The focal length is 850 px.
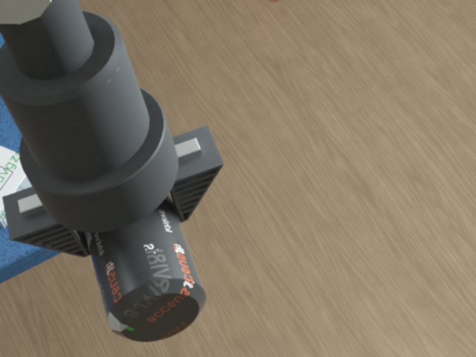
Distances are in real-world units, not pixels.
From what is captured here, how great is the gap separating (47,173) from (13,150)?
472 millimetres

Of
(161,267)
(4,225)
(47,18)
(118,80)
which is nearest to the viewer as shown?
(47,18)

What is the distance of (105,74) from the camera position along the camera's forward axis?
0.416 metres

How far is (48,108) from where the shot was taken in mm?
412

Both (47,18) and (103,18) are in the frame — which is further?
(103,18)

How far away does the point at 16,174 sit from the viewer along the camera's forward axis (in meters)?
0.868

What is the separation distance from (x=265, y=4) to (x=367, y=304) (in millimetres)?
780

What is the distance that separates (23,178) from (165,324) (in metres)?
0.403

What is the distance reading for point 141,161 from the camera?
0.460m

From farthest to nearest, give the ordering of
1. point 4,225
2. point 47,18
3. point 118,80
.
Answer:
point 4,225
point 118,80
point 47,18

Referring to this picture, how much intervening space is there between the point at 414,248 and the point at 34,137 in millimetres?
1309

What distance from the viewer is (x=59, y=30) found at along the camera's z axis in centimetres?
39.8

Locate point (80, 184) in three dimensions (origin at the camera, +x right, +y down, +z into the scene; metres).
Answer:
(-0.084, 0.003, 0.456)

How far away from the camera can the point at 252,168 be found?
1773mm

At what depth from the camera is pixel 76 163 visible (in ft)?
1.458

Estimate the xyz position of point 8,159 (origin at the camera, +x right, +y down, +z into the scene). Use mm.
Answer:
(-236, -20, 877)

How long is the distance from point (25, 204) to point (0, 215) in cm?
36.6

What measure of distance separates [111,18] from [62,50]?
164.7 cm

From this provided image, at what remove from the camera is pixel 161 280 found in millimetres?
488

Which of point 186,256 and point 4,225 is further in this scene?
point 4,225

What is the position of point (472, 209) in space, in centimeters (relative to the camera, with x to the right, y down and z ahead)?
(46.6, 6.1, 169.1)

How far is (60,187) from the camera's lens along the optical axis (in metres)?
0.457
